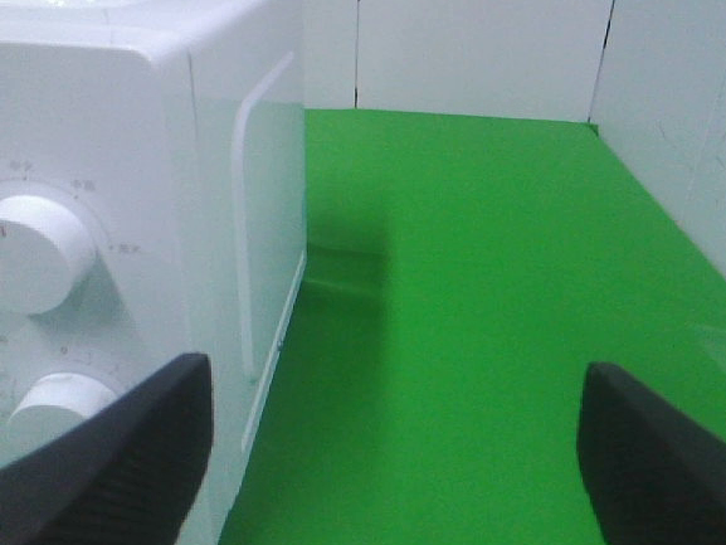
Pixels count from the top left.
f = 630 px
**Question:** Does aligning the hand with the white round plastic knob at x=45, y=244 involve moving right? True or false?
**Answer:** False.

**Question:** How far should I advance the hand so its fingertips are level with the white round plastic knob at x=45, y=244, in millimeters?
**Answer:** About 86 millimeters.

